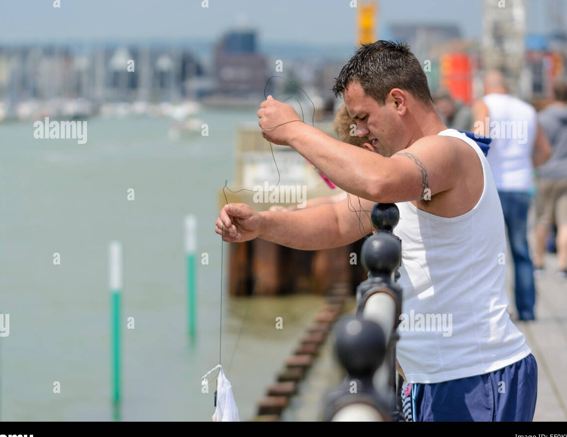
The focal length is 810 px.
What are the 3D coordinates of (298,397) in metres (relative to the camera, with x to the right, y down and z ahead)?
(0.17, 1.96, 8.86)

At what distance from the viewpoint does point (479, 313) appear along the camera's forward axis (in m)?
2.24

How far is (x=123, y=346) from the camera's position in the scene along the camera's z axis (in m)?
14.1

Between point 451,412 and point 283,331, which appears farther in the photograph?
point 283,331

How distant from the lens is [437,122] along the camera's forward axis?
7.42ft

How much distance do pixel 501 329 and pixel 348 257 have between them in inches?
456

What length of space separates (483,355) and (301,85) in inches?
38.6

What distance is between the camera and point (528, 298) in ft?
21.8

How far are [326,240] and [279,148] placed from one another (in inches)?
375

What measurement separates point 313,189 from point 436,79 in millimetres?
50965

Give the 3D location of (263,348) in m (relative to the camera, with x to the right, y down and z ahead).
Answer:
(-0.31, 2.01, 12.48)

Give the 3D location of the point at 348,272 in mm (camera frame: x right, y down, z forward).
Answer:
(1127, 935, 13928)

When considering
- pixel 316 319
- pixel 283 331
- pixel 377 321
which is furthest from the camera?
pixel 283 331

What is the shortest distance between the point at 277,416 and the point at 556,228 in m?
4.75

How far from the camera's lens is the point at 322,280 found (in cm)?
1411

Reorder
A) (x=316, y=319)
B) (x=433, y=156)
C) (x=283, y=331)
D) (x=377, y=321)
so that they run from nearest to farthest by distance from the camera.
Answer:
(x=377, y=321)
(x=433, y=156)
(x=316, y=319)
(x=283, y=331)

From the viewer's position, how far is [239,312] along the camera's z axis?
14.1m

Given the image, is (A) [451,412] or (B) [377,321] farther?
(A) [451,412]

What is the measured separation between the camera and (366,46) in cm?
219

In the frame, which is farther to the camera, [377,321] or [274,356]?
[274,356]

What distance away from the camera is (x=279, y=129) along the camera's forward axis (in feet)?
6.86

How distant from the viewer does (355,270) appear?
538 inches

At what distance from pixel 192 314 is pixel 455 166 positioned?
11562 mm
